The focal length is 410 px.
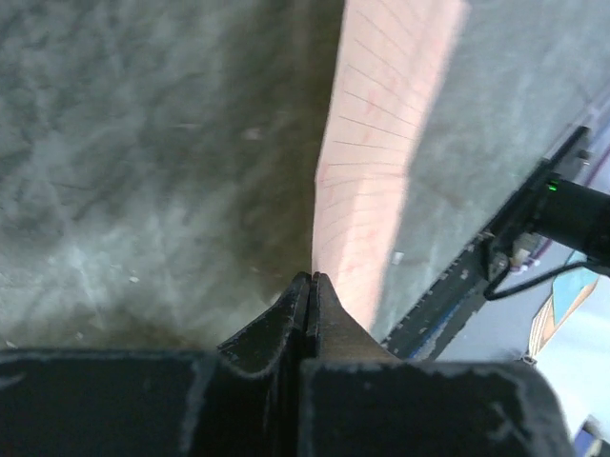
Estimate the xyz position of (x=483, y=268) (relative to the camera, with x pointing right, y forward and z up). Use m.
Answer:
(0.182, 0.409, -0.041)

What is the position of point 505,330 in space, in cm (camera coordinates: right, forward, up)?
(29.7, 58.9, -15.2)

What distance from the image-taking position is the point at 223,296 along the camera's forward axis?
0.203m

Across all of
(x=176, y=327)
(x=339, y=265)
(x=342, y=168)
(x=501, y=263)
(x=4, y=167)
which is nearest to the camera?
(x=4, y=167)

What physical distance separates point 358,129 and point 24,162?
144 mm

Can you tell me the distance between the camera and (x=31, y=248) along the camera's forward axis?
13.9 centimetres

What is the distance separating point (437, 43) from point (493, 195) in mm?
184

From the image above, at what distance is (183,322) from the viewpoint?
0.193 metres

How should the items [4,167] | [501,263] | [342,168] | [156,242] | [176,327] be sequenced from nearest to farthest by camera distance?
[4,167] → [156,242] → [176,327] → [342,168] → [501,263]

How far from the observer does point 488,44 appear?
0.847ft

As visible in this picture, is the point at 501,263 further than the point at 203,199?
Yes

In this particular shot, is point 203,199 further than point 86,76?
Yes

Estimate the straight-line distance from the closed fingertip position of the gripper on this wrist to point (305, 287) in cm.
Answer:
2.6

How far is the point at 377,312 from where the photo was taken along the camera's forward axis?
1.016ft

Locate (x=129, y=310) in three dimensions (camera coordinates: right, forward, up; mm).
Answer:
(-72, 173, -34)

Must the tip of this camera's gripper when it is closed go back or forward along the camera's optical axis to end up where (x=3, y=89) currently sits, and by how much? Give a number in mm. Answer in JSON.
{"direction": "back", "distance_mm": 31}

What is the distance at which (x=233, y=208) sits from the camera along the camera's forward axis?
18.5 cm

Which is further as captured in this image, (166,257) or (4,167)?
(166,257)

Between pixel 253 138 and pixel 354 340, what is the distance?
0.114 meters

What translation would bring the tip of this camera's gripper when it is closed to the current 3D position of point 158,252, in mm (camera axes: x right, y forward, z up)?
(-62, 20, 9)

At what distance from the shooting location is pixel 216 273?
0.636ft

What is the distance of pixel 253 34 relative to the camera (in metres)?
0.156

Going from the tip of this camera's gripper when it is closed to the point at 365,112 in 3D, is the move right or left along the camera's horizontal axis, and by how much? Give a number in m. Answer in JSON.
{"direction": "right", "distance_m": 0.028}

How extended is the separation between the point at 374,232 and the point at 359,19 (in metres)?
0.126

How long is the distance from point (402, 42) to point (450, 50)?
0.149 ft

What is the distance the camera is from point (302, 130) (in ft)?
0.626

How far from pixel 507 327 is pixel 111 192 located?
0.601 meters
